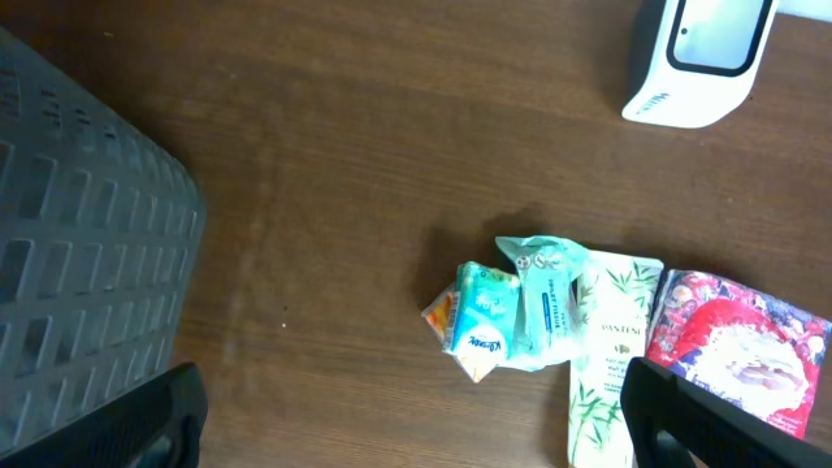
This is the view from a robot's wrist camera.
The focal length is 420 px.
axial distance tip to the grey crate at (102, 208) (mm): 141
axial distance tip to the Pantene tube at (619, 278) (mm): 247
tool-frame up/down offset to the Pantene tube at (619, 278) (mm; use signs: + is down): +127
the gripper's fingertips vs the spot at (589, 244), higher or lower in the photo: lower
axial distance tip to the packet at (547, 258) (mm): 242
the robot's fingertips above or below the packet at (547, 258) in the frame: below
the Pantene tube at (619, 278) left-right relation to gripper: right
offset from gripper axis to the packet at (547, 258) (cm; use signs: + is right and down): +11.1, +10.3
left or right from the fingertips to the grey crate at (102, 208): left
